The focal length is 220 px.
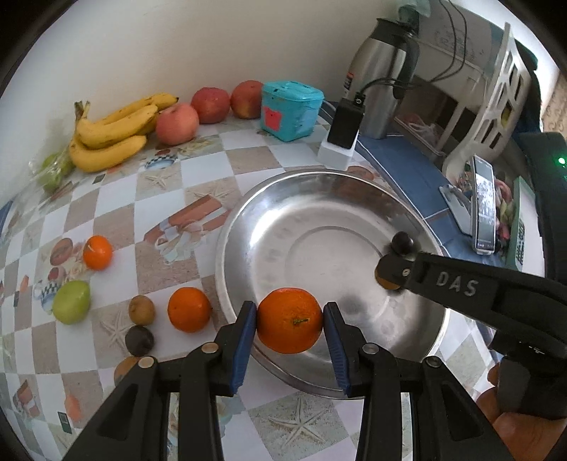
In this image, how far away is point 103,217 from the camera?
0.660ft

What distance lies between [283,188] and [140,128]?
26.4 centimetres

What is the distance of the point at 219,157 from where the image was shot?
0.28m

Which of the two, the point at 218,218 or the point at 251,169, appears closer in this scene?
the point at 218,218

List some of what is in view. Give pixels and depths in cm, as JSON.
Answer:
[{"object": "bowl", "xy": [418, 319], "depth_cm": 18.8}, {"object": "orange", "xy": [289, 320], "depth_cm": 11.1}]

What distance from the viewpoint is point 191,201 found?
23.1cm

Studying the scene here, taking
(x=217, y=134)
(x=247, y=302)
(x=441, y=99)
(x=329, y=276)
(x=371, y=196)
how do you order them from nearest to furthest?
(x=247, y=302), (x=329, y=276), (x=371, y=196), (x=217, y=134), (x=441, y=99)

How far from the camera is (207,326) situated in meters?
0.17

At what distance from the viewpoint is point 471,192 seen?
1.091 feet

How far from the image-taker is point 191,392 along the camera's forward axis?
53 millimetres

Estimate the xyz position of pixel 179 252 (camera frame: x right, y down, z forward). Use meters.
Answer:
(-0.108, 0.003, 0.198)

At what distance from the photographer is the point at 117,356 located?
135 mm

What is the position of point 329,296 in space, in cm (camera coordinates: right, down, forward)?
(3.9, 4.4, 19.9)

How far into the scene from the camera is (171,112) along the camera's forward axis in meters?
0.26

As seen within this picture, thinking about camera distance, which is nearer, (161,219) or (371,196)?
(161,219)

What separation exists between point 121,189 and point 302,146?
0.923ft

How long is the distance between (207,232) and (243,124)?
24.3 centimetres

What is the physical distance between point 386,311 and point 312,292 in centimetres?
8.0
